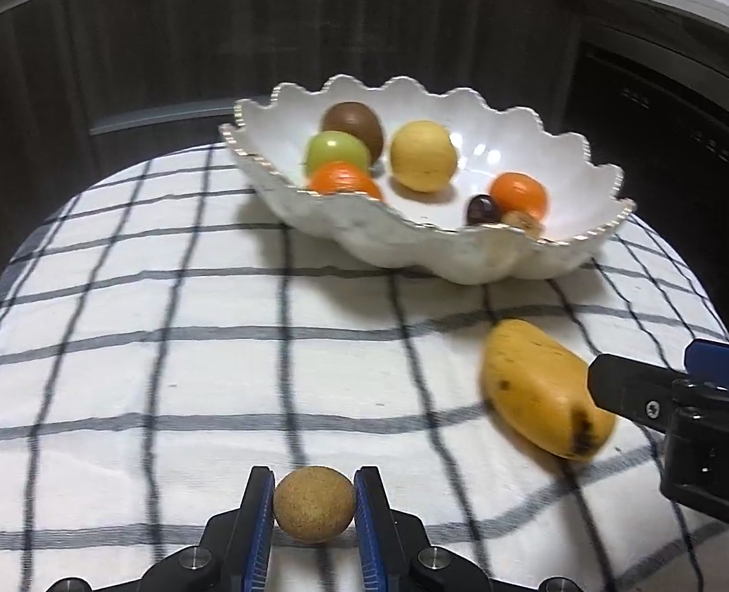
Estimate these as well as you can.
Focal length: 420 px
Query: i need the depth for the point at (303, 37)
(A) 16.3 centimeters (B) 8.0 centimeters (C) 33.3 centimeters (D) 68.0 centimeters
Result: D
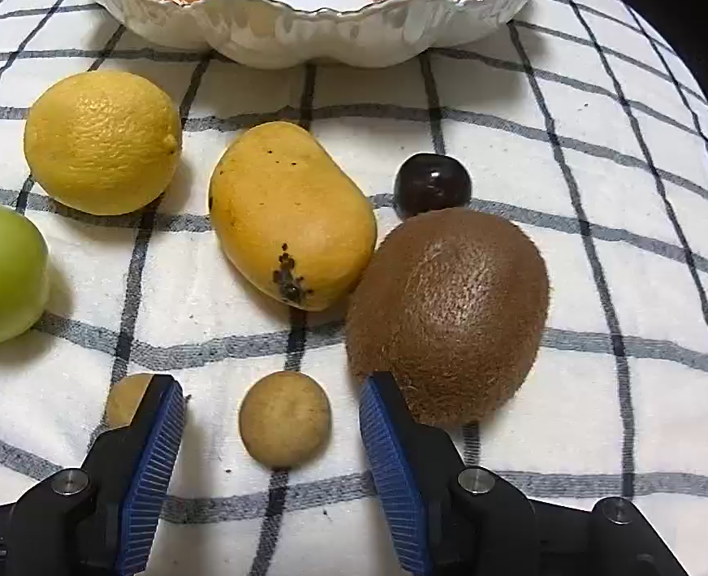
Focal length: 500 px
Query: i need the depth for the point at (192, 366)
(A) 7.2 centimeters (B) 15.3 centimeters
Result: B
